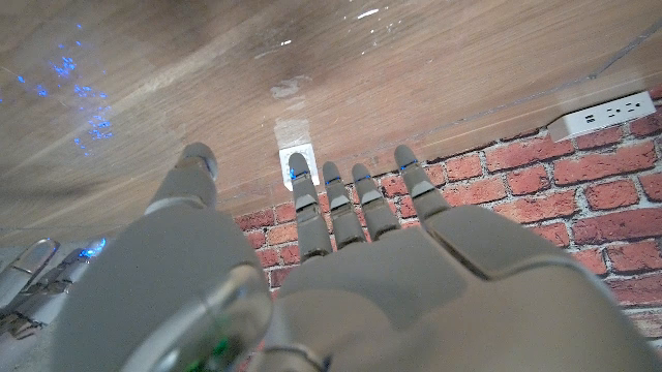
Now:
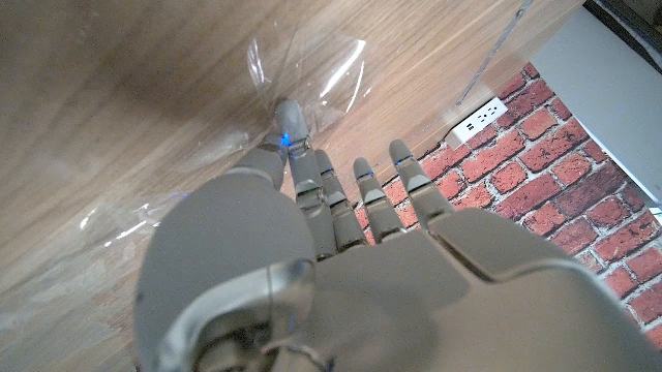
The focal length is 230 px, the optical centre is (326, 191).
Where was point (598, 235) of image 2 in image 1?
out of view
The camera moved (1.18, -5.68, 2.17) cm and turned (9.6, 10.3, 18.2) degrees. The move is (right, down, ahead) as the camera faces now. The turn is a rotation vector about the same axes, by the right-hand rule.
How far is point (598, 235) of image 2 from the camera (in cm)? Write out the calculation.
In image 1: out of view, so can't triangulate
Depth ≈ 63.9 cm
